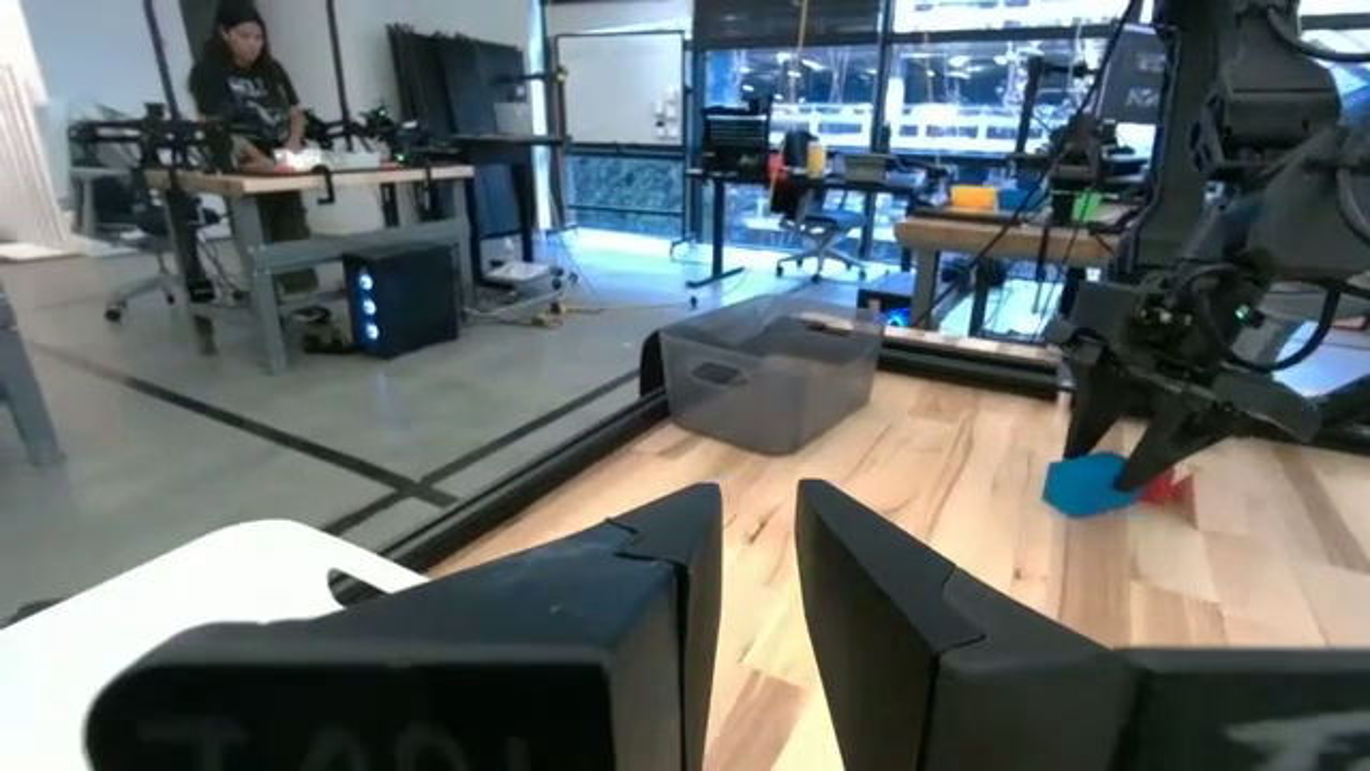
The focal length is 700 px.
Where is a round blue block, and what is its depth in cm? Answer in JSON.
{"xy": [1082, 493], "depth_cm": 47.7}
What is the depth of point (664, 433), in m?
0.592
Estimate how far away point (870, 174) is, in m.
4.235
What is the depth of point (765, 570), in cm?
41.2
